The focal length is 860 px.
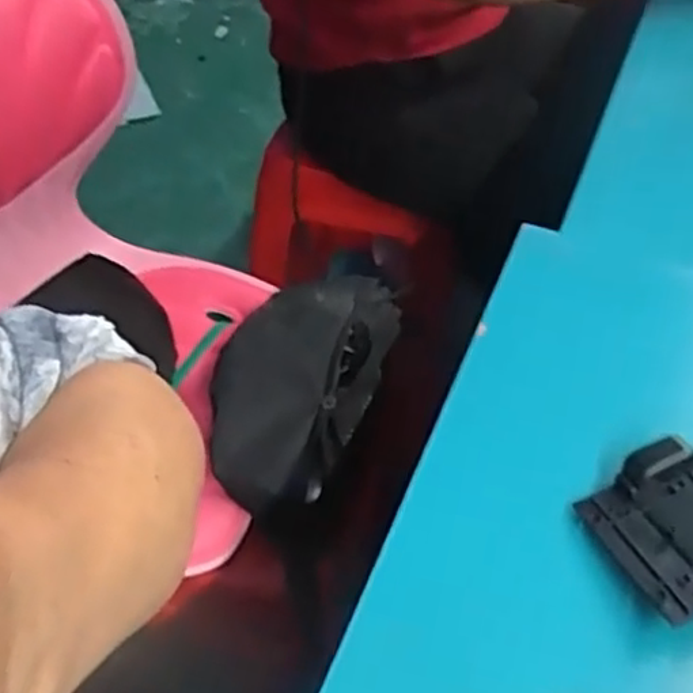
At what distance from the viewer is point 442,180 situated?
112.1 cm

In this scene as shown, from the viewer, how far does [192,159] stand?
1.919 m

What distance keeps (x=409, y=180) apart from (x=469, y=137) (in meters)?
0.111

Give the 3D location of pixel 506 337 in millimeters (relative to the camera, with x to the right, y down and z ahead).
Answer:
(87, -5, 471)

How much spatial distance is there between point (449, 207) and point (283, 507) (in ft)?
2.015

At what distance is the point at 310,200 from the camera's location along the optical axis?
1107 millimetres

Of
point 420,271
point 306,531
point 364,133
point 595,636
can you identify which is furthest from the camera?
point 420,271

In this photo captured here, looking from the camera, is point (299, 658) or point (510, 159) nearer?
point (299, 658)

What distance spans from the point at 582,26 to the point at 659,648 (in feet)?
2.437

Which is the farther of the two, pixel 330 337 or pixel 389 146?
pixel 389 146

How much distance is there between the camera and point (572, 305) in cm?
49.4

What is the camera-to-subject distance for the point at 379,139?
1.112 metres

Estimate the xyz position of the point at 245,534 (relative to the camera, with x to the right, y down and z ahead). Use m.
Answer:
(-0.079, 0.147, 0.659)

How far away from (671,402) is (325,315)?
0.354 metres

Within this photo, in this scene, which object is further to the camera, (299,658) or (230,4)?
(230,4)

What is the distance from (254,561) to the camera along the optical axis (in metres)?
0.651

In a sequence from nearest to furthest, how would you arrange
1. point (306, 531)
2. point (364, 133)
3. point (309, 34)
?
point (306, 531), point (309, 34), point (364, 133)

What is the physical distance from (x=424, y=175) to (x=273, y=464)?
0.586 metres

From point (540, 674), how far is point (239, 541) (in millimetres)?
342

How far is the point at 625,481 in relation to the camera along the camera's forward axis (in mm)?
386

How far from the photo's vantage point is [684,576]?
0.351m

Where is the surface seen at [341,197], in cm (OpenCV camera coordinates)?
(-0.6, -19.0, 110.3)

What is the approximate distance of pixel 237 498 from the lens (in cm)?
66.5
